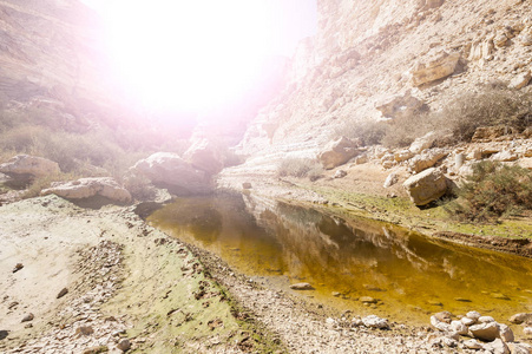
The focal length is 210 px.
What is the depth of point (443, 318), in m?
3.73
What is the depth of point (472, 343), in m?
2.66
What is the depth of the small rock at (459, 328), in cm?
307.6
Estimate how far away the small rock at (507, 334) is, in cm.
279.1
